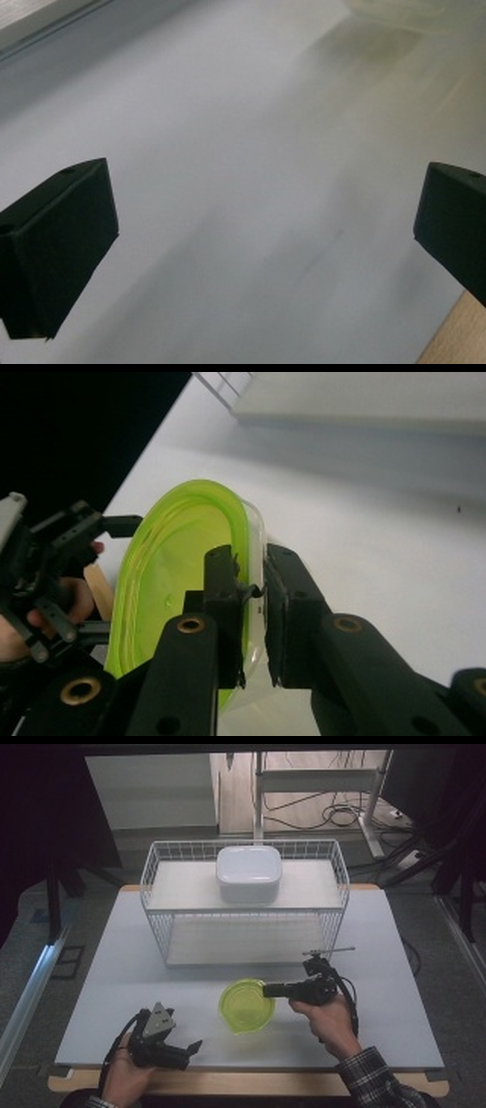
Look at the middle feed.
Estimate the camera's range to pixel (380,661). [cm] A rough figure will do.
Approximately 6 cm.

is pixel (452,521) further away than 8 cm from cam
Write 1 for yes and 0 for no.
1

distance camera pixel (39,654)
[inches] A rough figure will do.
About 9 in from the camera.

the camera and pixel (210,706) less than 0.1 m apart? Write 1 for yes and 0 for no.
1

